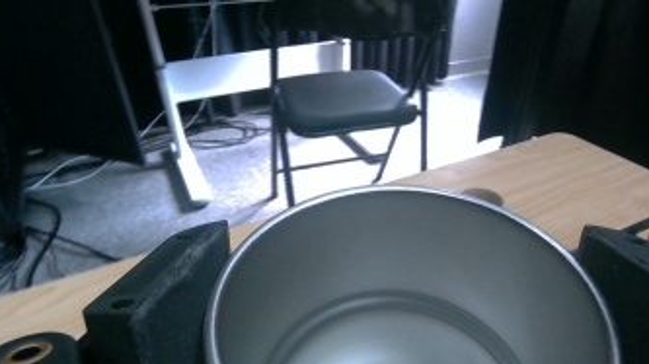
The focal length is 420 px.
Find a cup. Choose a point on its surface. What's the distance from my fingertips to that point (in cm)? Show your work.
Where the fingertips would meet: at (398, 261), depth ≈ 11.4 cm
Cup: at (418, 322), depth ≈ 11.4 cm
Ahead = object depth − fingertip depth = 11.4 − 11.4 = 0.0 cm
Right of the fingertips ≈ 0.5 cm
Down from the fingertips ≈ 1.6 cm
Straight-line distance = √(ahead² + right² + down²) = √(0.0² + 0.5² + 1.6²) = 1.7 cm
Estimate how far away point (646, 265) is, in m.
0.08
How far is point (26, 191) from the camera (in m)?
1.58
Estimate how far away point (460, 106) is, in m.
2.32
